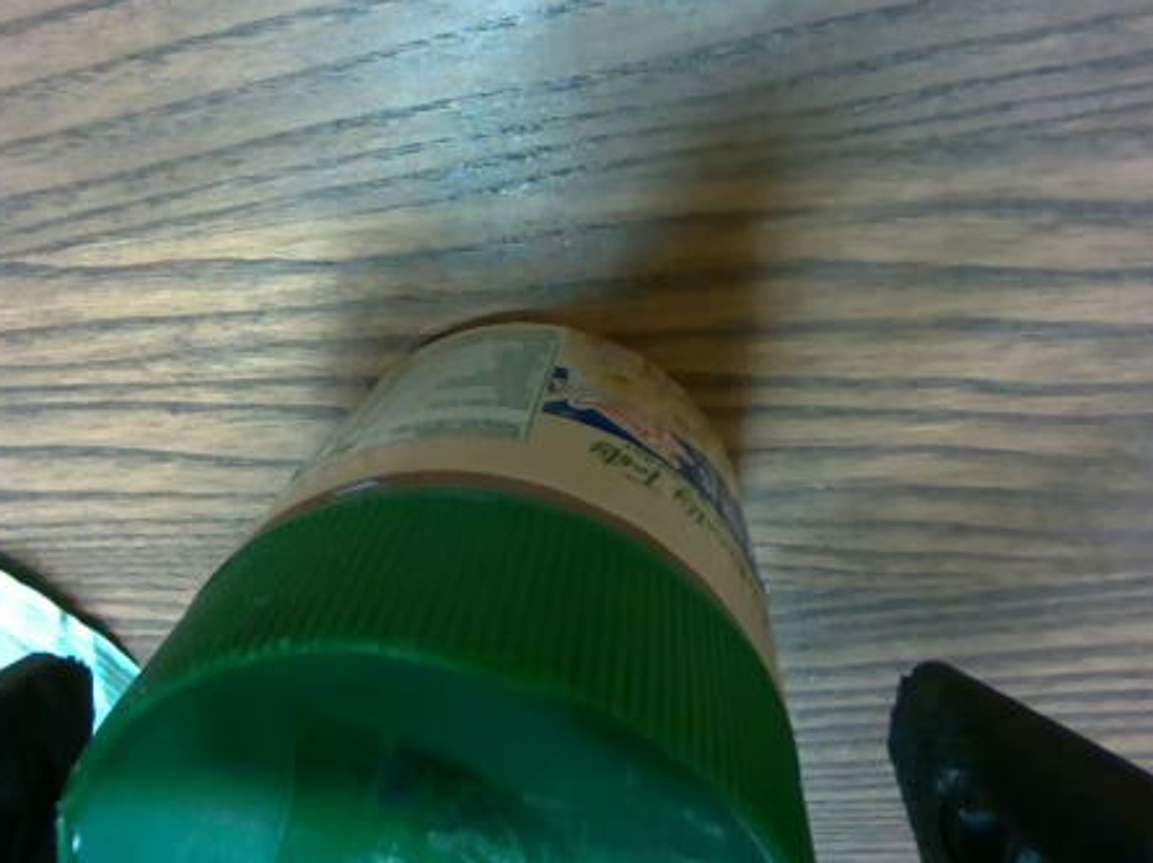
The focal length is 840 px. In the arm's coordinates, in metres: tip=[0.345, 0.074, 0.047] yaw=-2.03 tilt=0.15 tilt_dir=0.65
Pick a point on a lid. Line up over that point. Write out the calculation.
Lid: at (449, 693)
Spot straight below the gripper: (538, 484)
Offset right in the picture ≈ -0.001 m
Offset up in the picture ≈ 0.022 m (as if seen from straight overhead; perspective puts the point's pixel below the landing spot)
Picture right, in the arm's axes = (cos(yaw), sin(yaw)) = (cos(-2.03), sin(-2.03)) = (-0.443, -0.896)
Picture up, in the arm's axes = (-sin(yaw), cos(yaw)) = (0.896, -0.443)
Move = offset right * picture right + offset up * picture up = -0.001 * (-0.443, -0.896) + 0.022 * (0.896, -0.443) = (0.020, -0.009) m
Goal = tip + move = (0.345, 0.074) + (0.020, -0.009) = (0.365, 0.065) m
Length of the move = sqrt(0.020^2 + (-0.009)^2) = 0.022 m
Lined up before the move (within 0.02 m)? 0.022 >= 0.02, so no
